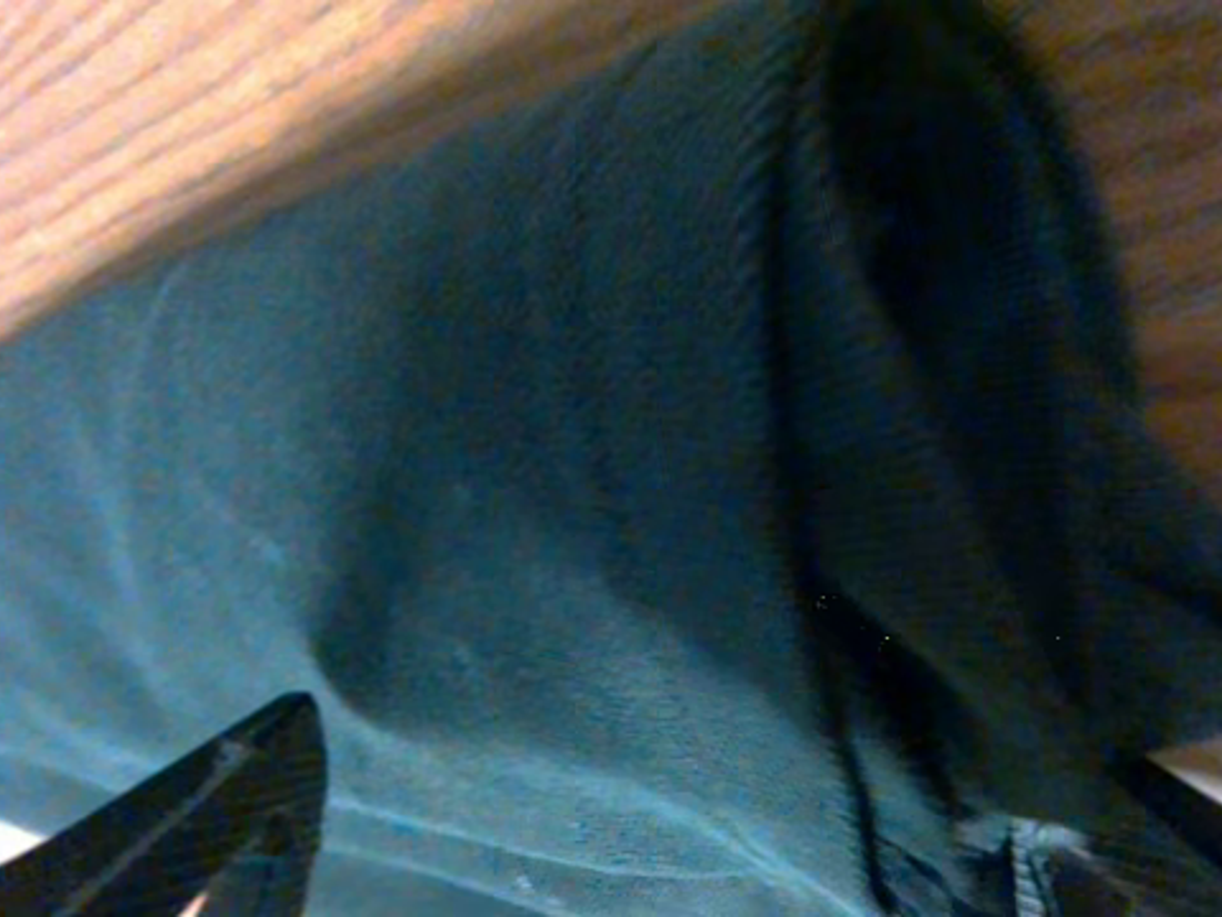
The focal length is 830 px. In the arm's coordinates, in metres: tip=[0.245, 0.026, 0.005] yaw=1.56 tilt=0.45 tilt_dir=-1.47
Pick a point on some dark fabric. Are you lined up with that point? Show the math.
Dark fabric: at (609, 454)
Spot straight below the gripper: (647, 758)
Offset right in the image ≈ -0.004 m
Offset up in the image ≈ 0.038 m
Image right, in the arm's axes = (cos(yaw), sin(yaw)) = (cos(1.56), sin(1.56)) = (0.011, 1.000)
Image up, in the arm's axes = (-sin(yaw), cos(yaw)) = (-1.000, 0.011)
Move = offset right × image right + offset up × image up = -0.004 × (0.011, 1.000) + 0.038 × (-1.000, 0.011) = (-0.038, -0.004) m
New position = tip + move = (0.245, 0.026) + (-0.038, -0.004) = (0.207, 0.022) m
Distance to move = √((-0.038)² + (-0.004)²) = 0.038 m
Lined up (within 0.02 m)? 0.038 ≥ 0.02, so no
